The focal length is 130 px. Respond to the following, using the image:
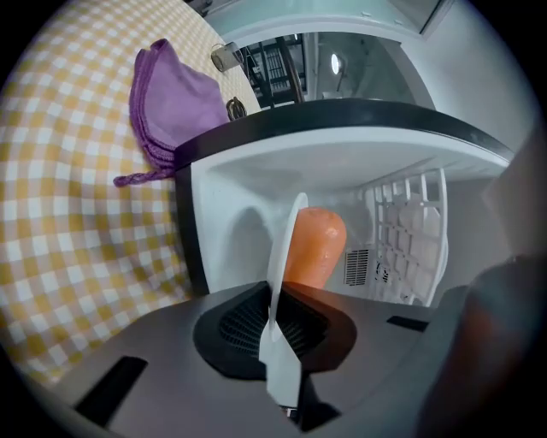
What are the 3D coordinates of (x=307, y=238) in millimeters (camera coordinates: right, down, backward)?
(27, 15, -98)

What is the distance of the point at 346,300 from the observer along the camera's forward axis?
0.062 meters

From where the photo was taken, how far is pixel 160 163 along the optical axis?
0.245ft

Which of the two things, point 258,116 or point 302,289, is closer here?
point 258,116

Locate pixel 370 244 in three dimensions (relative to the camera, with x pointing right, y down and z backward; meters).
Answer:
(0.175, 0.046, -0.198)

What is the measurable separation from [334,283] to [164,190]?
0.294 m

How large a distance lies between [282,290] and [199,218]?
76 millimetres

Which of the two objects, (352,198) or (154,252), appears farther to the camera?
(352,198)

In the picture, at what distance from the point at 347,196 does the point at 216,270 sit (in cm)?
21.6

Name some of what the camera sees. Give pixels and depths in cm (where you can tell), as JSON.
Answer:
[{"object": "plate", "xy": [279, 257]}, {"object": "orange food", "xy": [314, 249], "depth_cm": 9.6}]

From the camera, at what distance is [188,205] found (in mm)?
84

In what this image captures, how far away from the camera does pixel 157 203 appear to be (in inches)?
3.11

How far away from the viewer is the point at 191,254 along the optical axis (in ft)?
0.294

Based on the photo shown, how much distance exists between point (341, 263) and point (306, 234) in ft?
0.567

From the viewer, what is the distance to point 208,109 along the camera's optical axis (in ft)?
0.357

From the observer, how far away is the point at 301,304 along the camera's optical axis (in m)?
0.070

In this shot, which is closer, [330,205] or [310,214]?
[310,214]

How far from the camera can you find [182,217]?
0.289ft
